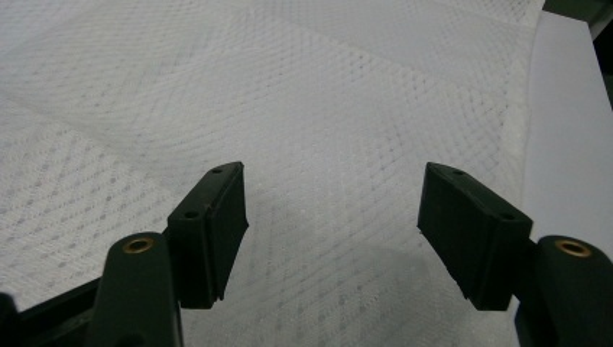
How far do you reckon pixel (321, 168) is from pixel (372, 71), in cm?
8.8 centimetres
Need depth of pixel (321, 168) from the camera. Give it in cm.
15.0 centimetres
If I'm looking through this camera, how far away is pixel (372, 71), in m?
0.201 metres
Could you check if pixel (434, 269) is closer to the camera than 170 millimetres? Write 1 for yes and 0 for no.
1
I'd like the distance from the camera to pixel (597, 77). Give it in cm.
22.4 centimetres
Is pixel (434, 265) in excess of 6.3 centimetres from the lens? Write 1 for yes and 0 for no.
1
